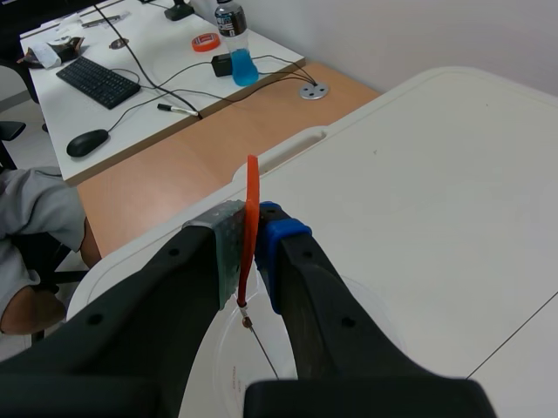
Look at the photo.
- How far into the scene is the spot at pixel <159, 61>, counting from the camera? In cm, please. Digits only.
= 110.2
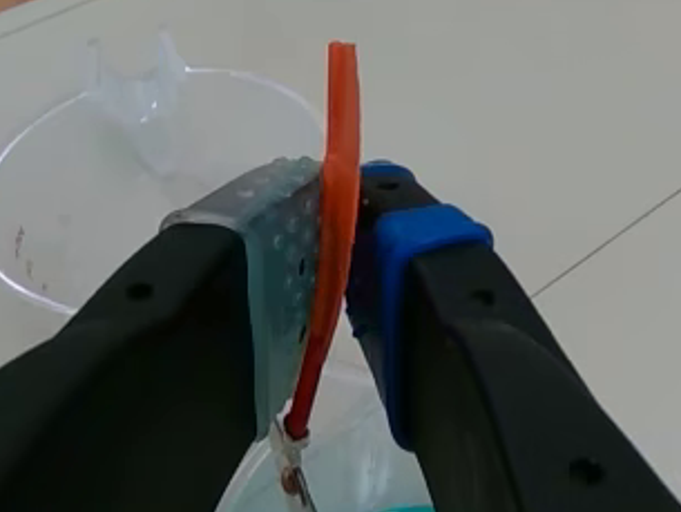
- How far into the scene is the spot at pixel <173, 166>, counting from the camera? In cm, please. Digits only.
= 36.3
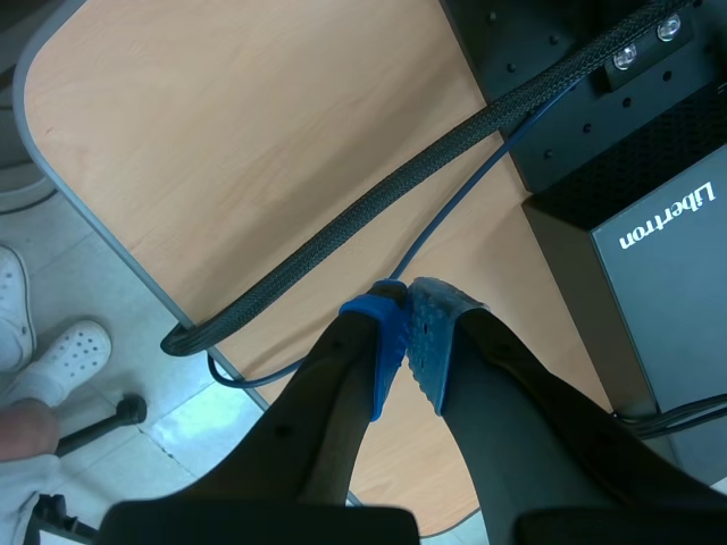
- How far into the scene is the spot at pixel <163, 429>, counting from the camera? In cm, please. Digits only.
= 104.7
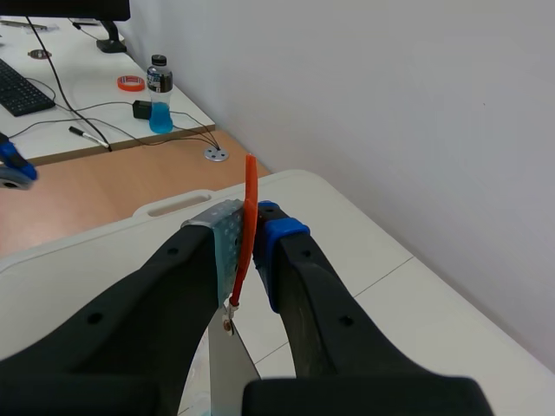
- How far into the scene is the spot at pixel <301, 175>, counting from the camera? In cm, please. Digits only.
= 66.3
